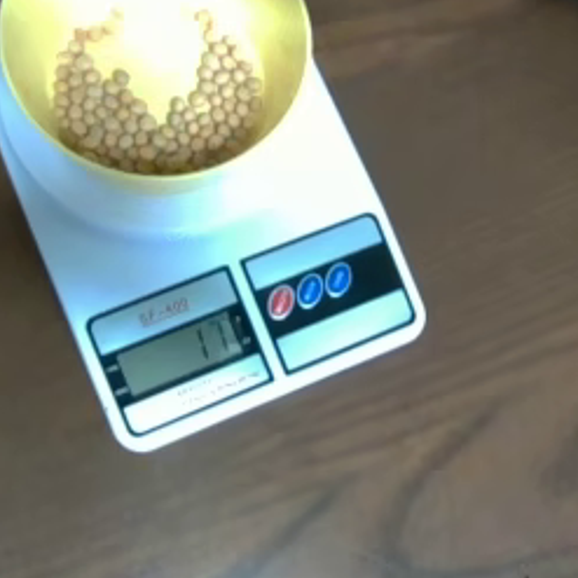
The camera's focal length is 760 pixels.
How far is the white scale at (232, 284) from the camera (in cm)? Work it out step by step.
Real size: about 15.0 cm
Edges: (48, 269), (351, 145)
Apparent size = sqrt((351 - 48)^2 + (269 - 145)^2) = 327 px
Distance = focal length * real size / apparent size = 760 * 15.0 / 327 = 34.9 cm
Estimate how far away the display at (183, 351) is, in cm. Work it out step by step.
Real size: about 5.2 cm
Edges: (125, 376), (235, 330)
Apparent size = sqrt((235 - 125)^2 + (376 - 330)^2) = 119 px
Distance = focal length * real size / apparent size = 760 * 5.2 / 119 = 33.2 cm
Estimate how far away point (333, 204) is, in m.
0.348
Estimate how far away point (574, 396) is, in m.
0.367
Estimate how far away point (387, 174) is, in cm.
37.9
